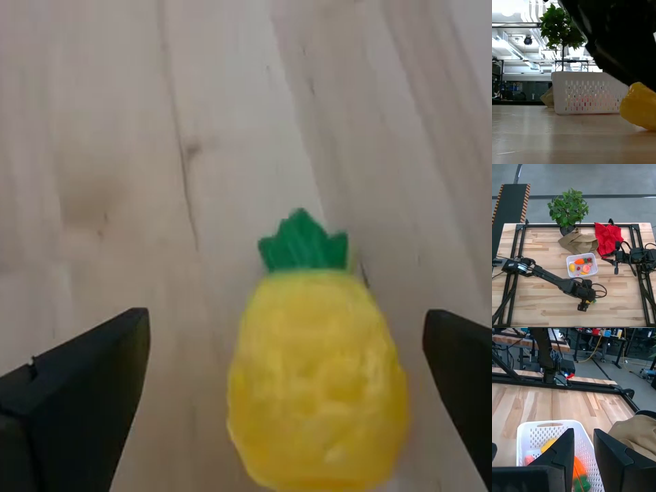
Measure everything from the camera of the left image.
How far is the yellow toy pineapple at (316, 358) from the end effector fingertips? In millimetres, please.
12 mm.
